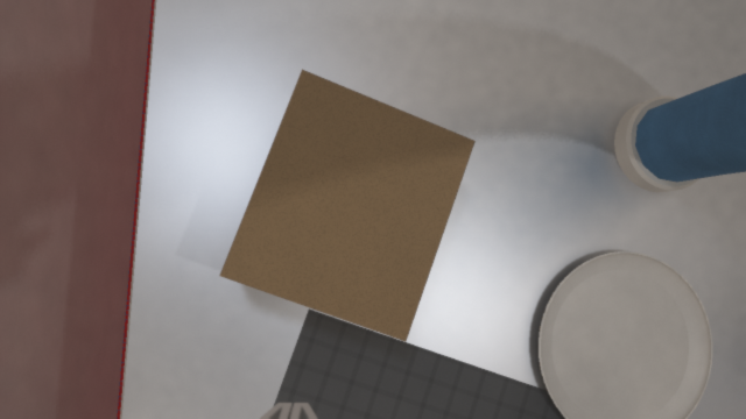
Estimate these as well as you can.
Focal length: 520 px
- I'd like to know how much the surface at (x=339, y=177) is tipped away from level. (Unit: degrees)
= 0
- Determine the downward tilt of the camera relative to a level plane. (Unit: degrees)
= 80
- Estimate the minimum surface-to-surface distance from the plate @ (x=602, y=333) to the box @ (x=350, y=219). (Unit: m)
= 0.134
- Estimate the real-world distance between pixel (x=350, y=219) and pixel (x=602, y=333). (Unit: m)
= 0.280
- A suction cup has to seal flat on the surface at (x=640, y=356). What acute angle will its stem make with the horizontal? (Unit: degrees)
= 90
